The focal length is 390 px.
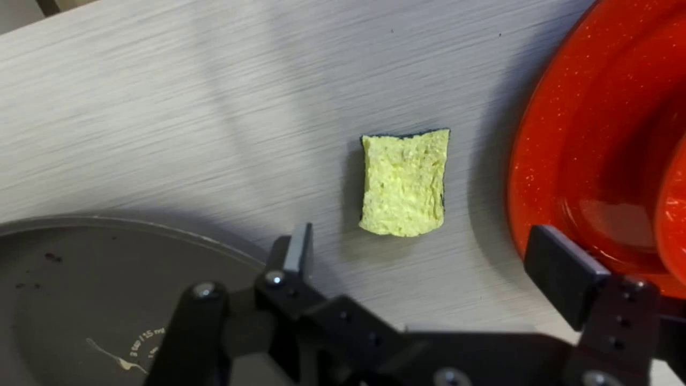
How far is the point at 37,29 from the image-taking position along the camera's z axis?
0.703 ft

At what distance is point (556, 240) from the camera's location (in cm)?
14.1

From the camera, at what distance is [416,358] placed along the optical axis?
78 mm

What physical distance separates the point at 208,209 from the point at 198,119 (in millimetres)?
62

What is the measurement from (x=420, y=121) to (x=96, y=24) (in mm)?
189

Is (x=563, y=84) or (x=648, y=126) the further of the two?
(x=648, y=126)

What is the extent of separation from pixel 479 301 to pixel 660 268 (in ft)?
0.391

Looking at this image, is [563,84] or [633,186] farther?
[633,186]

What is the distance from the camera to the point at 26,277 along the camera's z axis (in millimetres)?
282

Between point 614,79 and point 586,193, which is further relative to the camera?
point 586,193

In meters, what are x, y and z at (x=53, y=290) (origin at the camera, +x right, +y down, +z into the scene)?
(-0.212, 0.072, 0.289)

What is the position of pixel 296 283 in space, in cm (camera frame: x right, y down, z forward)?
(-1.4, 2.7, 11.5)

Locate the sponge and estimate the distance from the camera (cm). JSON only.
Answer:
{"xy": [403, 185], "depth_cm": 24.1}

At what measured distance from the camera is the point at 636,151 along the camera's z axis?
9.50 inches

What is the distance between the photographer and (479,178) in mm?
258

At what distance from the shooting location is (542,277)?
0.148m

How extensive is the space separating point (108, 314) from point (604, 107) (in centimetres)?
36.9

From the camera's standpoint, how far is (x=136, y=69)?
8.81 inches
